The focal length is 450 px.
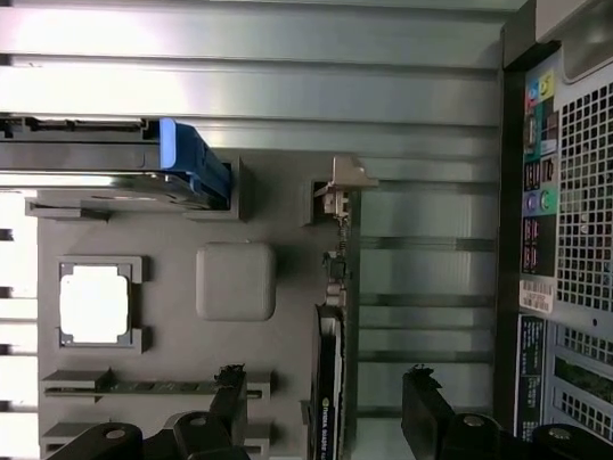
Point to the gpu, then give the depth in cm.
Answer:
(326,404), 22.8 cm

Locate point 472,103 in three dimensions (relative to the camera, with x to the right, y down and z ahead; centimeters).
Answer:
(11.4, -8.7, 31.4)

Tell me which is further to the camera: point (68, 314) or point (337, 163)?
point (68, 314)

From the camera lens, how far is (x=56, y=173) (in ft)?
0.503

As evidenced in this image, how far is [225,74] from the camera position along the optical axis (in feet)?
1.020

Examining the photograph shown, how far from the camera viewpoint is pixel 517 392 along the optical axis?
29.6 centimetres

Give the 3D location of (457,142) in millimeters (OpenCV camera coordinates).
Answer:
(104, -60, 313)

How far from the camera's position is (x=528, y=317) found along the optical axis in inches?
11.67

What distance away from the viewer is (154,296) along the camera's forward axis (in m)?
0.299

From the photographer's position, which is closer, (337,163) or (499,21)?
(337,163)

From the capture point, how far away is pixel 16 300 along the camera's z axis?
305mm

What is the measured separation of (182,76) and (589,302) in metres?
0.283

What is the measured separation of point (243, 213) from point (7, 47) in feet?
0.672

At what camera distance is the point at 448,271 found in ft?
1.023

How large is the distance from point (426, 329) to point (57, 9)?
1.108ft

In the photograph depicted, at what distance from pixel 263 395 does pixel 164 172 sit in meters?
0.175

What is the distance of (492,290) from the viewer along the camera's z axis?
31.1 cm

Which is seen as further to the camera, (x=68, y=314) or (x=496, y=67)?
(x=496, y=67)
